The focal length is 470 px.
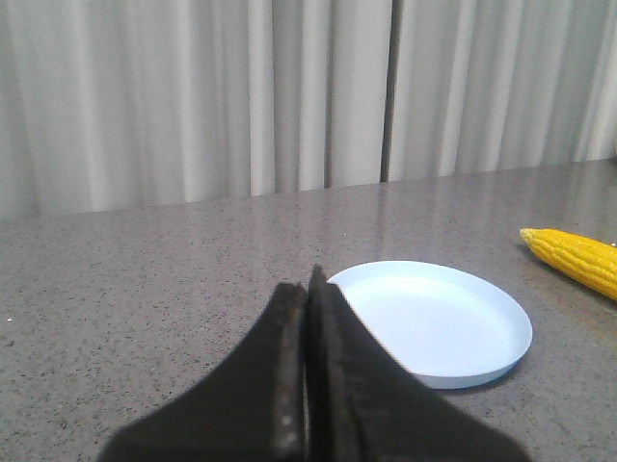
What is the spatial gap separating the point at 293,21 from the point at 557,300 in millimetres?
541

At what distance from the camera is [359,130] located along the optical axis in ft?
2.74

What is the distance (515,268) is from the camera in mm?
545

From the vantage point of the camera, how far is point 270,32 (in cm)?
72.3

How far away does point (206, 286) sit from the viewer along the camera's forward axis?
496 mm

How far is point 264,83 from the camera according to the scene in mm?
737

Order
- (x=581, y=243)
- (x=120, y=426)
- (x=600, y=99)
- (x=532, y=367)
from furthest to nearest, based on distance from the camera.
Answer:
(x=600, y=99) > (x=581, y=243) > (x=532, y=367) > (x=120, y=426)

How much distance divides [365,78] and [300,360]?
76.8cm

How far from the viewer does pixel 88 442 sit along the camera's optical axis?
1.000 feet

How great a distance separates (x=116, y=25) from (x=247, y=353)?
27.11 inches

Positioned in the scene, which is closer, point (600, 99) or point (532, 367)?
point (532, 367)

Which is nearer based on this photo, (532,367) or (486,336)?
(532,367)

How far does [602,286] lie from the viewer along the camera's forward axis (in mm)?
471

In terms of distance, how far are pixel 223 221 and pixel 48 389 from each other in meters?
0.35

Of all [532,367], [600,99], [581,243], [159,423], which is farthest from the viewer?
[600,99]

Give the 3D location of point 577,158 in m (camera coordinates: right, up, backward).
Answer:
(0.591, 0.113, -1.050)

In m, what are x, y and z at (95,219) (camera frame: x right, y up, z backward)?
(-0.304, -0.015, -0.678)

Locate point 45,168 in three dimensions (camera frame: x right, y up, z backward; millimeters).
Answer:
(-381, 59, -689)

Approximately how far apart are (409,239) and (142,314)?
0.34m

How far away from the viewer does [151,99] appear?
70.5cm

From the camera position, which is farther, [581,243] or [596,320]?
[581,243]

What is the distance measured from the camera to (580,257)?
1.627 feet

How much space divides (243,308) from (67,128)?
1.338ft
